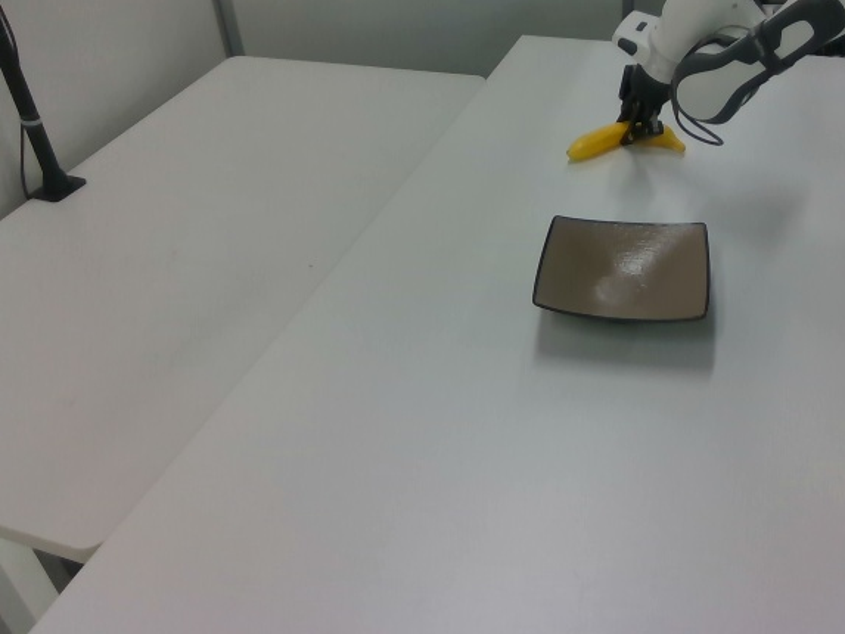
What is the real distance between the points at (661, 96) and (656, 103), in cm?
1.8
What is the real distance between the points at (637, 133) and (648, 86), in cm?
10.0
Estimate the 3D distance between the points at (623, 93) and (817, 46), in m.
0.443
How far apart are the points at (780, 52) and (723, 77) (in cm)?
8.3
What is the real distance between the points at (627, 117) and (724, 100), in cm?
34.2
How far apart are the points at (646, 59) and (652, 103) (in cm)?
8.8
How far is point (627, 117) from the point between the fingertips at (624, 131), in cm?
2.5
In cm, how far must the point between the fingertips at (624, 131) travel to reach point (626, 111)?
4.0
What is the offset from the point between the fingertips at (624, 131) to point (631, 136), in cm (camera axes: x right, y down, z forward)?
0.6, 1.3, -3.8
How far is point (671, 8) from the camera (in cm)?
124.2
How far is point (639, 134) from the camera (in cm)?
144.1
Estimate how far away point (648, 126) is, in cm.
140.9
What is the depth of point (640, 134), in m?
1.436
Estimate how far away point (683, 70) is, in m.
1.200
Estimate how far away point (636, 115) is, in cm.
143.6
